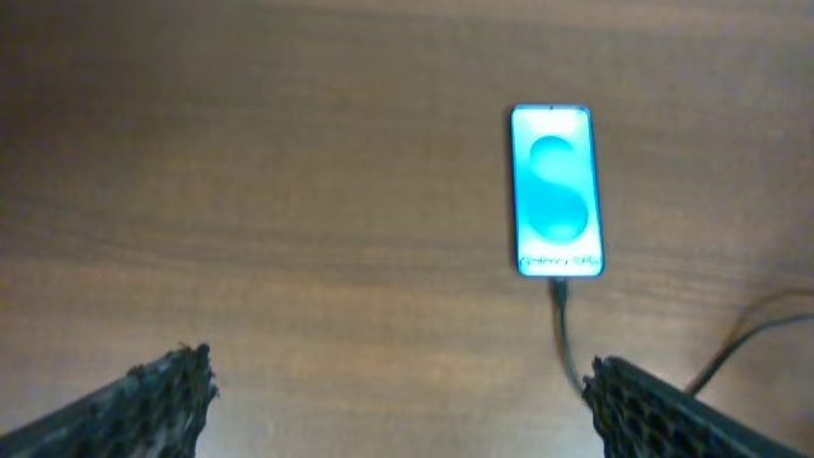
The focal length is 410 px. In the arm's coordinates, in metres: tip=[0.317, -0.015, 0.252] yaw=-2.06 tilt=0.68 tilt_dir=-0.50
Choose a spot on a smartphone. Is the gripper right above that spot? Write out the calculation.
Smartphone: pixel (557, 222)
Spot straight below the gripper: (402, 338)
Error right in the picture ≈ 0.136 m
Error up in the picture ≈ 0.100 m
Picture right, in the arm's axes = (cos(yaw), sin(yaw)) = (cos(-2.06), sin(-2.06)) = (-0.470, -0.883)
Picture up, in the arm's axes = (-sin(yaw), cos(yaw)) = (0.883, -0.470)
Move = error right · picture right + error up · picture up = 0.136 · (-0.470, -0.883) + 0.100 · (0.883, -0.470) = (0.024, -0.167) m
Target = tip + move = (0.317, -0.015) + (0.024, -0.167) = (0.341, -0.182) m
Length of the move = √(0.024² + (-0.167)²) = 0.169 m
Lined up (within 0.02 m)? 0.169 ≥ 0.02, so no
